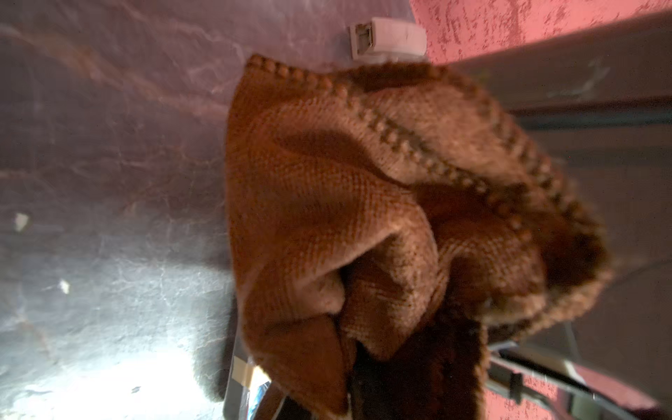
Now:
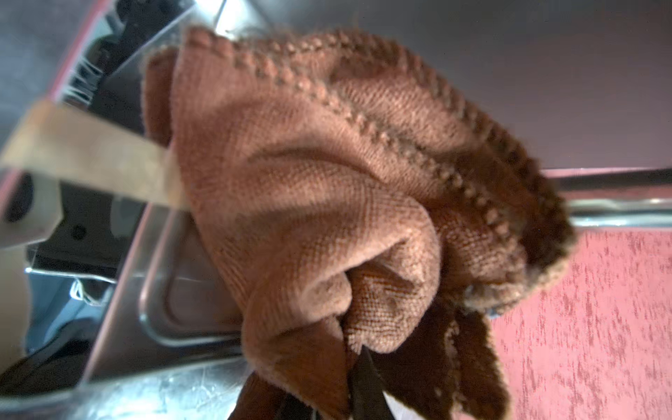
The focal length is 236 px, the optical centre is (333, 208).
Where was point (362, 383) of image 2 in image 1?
on the gripper
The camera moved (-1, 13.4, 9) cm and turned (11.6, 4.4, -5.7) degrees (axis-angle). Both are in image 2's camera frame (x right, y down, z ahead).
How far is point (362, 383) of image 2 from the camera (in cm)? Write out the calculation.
Match in image 1: it moves with the camera, so can't triangulate
Depth by eye ≈ 6.7 cm
